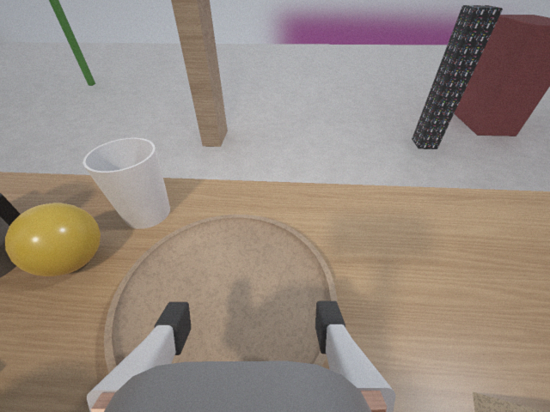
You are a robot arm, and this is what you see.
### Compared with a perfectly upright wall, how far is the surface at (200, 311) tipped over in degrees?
90°

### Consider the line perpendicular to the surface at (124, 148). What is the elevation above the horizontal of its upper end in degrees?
3°

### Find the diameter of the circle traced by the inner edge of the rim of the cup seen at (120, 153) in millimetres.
52 mm

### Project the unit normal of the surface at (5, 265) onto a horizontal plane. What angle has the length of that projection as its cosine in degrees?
2°

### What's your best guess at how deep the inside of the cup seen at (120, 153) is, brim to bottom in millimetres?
67 mm

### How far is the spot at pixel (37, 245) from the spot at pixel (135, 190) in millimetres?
72 mm

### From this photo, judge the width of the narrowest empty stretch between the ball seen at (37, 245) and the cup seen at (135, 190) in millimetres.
18 mm

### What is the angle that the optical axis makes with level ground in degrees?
42°

